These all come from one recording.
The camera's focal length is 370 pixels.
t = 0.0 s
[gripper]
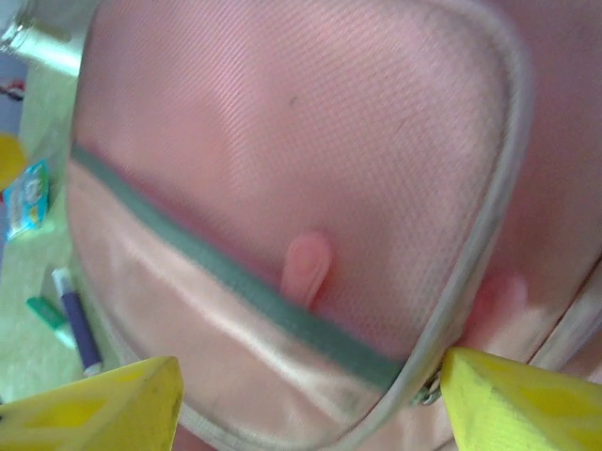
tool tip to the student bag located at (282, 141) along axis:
2.0 in.
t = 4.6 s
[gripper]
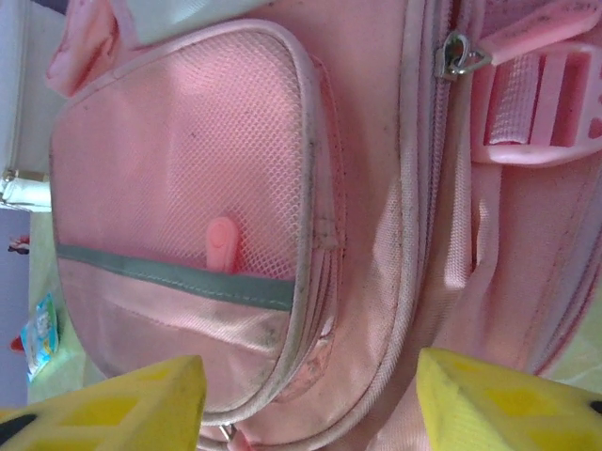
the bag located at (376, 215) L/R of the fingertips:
Right.
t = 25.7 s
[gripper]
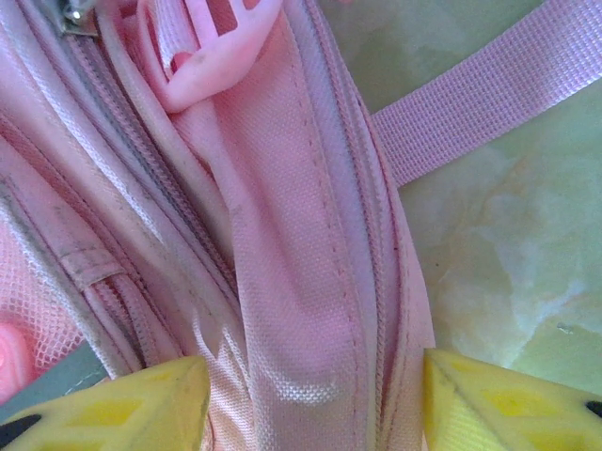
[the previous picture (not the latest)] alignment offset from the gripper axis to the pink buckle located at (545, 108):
Right: 2.5 in, then up: 2.4 in.
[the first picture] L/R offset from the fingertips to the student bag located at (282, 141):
Left: 0.3 in.
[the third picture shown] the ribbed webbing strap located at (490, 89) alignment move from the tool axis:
Right: 2.1 in, then up: 2.5 in.
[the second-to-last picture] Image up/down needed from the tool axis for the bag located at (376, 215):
Up.
